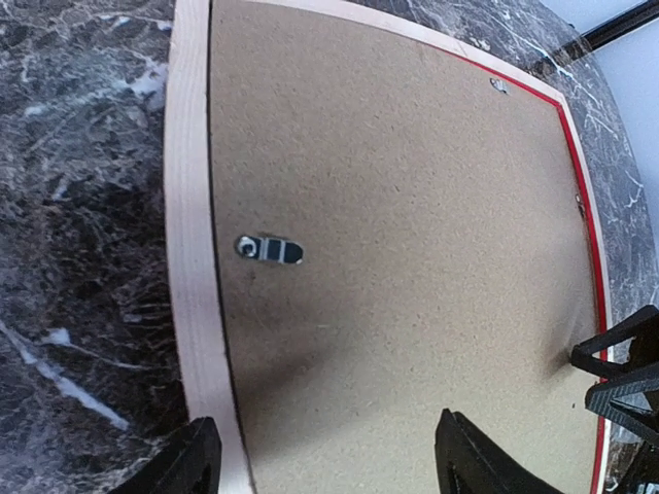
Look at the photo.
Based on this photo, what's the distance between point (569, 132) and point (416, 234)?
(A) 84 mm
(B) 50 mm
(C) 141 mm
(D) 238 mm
D
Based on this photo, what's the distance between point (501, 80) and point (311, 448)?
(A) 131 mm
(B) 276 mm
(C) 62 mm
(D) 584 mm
B
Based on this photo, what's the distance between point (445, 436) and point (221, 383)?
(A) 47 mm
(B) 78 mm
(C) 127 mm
B
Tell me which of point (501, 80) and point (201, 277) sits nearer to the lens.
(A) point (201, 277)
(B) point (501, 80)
A
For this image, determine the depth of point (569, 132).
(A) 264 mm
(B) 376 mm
A
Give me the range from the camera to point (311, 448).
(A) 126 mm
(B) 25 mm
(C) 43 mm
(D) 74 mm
A
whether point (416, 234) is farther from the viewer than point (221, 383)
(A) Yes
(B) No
A
